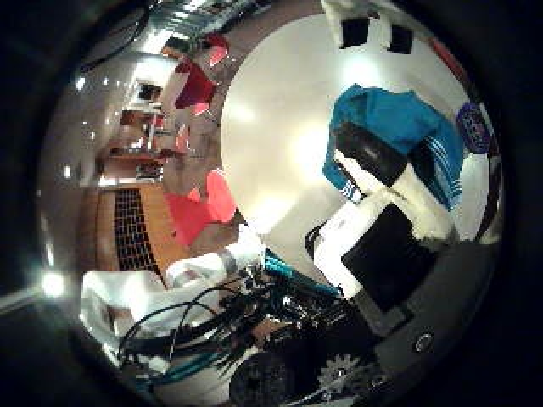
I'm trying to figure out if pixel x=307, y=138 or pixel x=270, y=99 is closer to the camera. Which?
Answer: Pixel x=307, y=138 is nearer the lens.
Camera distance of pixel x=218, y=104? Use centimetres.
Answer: That's 173.4 cm.
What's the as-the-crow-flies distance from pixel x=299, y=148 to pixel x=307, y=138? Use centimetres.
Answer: 3.1 cm
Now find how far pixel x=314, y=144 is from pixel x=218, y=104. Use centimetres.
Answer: I get 228.3 cm.
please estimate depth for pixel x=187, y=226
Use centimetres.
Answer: Around 94.0 cm.
